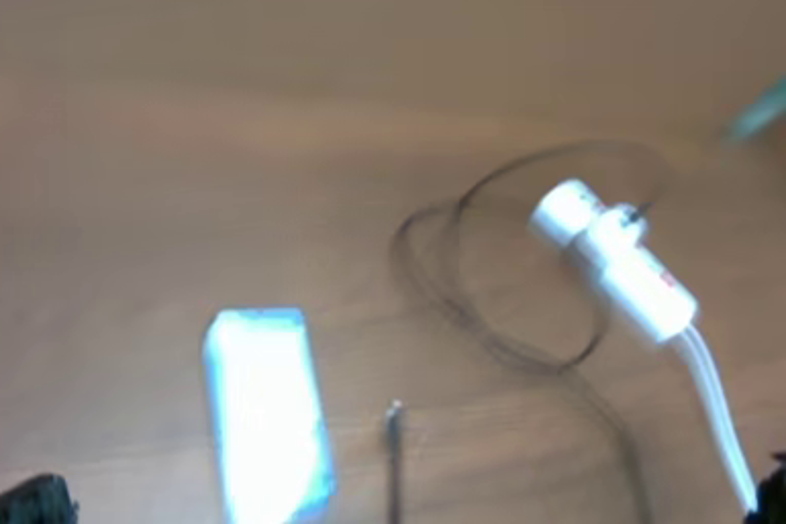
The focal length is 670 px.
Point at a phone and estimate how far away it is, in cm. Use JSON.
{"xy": [268, 418], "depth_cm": 50.8}
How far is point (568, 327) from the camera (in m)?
0.690
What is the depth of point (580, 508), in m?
0.580
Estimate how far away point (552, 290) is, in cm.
71.0
